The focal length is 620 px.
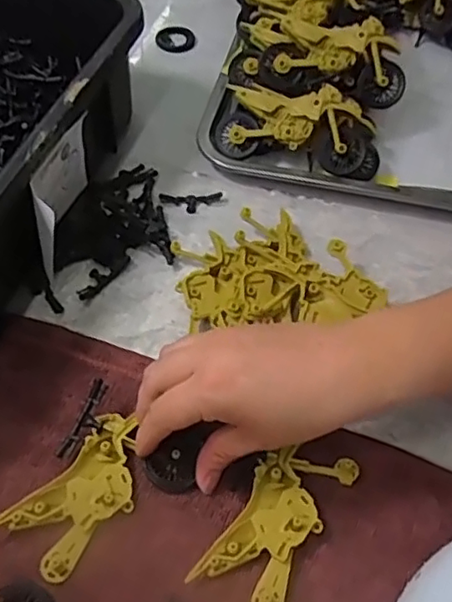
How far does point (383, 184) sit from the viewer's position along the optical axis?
1.640ft

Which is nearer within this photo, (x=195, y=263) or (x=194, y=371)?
(x=194, y=371)

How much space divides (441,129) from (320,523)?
0.376 meters

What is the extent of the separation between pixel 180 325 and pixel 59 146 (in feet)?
0.480

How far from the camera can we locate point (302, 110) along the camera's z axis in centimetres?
49.1

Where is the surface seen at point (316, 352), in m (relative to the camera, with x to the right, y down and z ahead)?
(0.046, 0.026, 0.314)

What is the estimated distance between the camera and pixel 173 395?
1.046 feet

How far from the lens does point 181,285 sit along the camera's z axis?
0.428 metres

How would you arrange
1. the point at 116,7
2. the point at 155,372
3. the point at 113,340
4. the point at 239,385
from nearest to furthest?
the point at 239,385 → the point at 155,372 → the point at 113,340 → the point at 116,7

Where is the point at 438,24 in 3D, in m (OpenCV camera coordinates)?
(0.208, -0.270, 0.611)

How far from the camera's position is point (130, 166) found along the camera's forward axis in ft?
1.677

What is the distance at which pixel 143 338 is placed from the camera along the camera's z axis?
1.388 feet

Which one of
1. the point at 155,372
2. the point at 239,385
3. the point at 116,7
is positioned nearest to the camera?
the point at 239,385

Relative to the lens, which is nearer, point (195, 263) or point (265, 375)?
point (265, 375)

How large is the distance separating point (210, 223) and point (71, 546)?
0.828 ft

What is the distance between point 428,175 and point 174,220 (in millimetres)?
217

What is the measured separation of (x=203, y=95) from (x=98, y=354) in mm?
293

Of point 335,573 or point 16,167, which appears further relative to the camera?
point 16,167

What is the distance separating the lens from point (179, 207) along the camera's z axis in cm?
49.3

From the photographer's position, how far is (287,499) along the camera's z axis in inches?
13.42

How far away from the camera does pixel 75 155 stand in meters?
0.450

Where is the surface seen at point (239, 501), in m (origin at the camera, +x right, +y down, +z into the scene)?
(0.007, 0.112, 0.345)

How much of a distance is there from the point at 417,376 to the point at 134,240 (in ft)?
0.788
